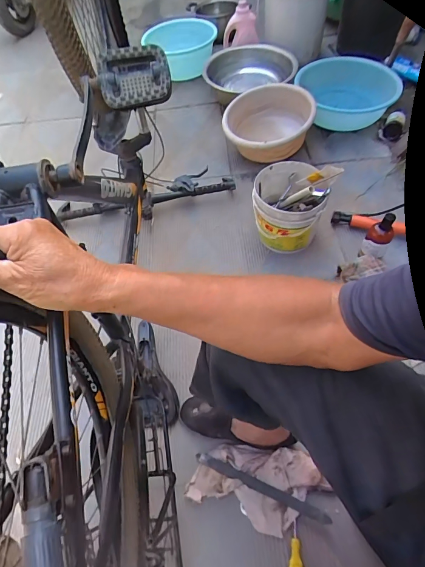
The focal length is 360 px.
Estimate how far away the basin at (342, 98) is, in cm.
138.4
